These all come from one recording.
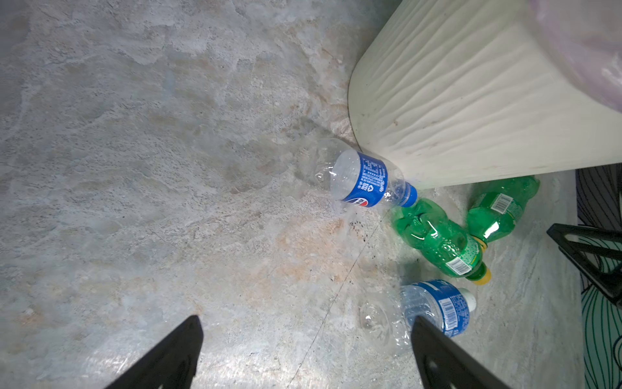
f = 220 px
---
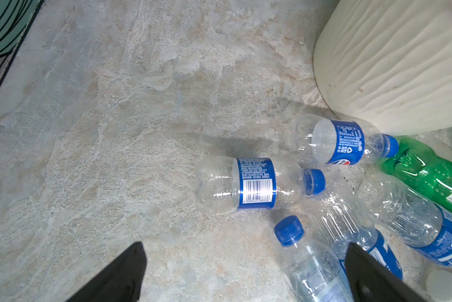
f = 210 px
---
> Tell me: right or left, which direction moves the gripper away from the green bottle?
left
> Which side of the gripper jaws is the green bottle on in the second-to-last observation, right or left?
right
